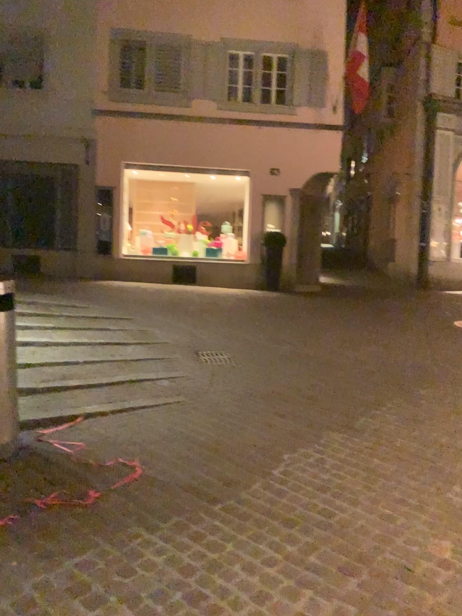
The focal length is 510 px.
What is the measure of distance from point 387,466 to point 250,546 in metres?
1.26

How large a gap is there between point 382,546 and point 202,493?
105cm

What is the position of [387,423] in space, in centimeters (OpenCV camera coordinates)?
(125, 97, 409)

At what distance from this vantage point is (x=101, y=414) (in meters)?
4.20

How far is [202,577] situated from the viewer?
2307 mm

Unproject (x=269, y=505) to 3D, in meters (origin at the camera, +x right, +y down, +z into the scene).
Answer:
(0.22, 1.16, 2.90)

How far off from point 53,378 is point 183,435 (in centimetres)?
161

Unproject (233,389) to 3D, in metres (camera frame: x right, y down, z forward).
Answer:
(0.03, 0.84, 4.84)

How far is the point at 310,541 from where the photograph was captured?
8.44 feet

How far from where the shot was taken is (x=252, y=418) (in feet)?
13.7

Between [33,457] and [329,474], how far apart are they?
77.5 inches

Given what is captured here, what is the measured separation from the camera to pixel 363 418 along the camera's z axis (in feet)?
13.7

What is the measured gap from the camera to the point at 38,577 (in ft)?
7.64

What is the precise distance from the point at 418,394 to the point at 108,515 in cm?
307

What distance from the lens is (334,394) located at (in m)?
4.75

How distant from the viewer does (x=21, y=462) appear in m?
3.39

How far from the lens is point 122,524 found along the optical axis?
272 cm
